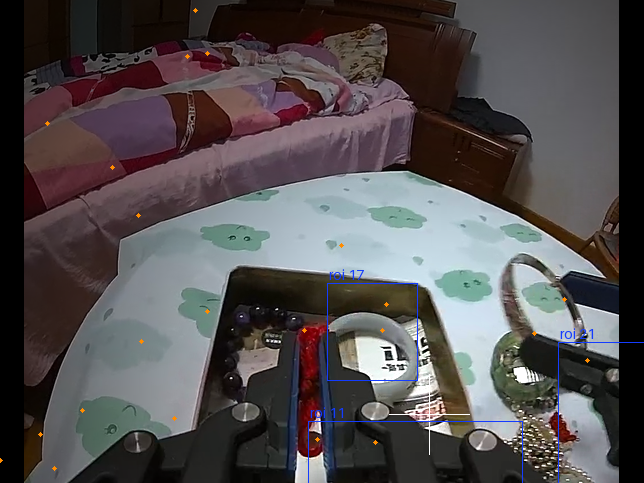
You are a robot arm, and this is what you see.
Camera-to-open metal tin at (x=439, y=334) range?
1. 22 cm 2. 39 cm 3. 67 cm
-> 1. 22 cm
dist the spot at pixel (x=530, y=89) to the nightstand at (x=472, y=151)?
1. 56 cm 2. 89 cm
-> 1. 56 cm
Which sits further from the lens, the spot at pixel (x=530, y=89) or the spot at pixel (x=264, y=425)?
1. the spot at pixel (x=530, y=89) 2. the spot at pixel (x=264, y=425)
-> 1. the spot at pixel (x=530, y=89)
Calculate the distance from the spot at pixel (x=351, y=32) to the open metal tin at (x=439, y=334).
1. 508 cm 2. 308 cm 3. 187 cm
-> 3. 187 cm
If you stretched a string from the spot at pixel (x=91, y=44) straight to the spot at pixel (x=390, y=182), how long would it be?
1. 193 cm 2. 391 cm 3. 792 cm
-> 2. 391 cm
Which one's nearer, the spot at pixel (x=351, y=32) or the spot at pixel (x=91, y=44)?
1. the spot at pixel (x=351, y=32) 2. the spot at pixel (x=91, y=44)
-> 1. the spot at pixel (x=351, y=32)
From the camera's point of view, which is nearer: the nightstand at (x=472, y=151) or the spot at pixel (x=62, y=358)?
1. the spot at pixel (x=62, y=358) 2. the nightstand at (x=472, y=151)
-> 1. the spot at pixel (x=62, y=358)
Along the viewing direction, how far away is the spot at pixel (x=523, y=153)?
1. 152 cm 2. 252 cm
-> 1. 152 cm
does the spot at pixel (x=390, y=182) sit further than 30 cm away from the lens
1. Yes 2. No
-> 1. Yes
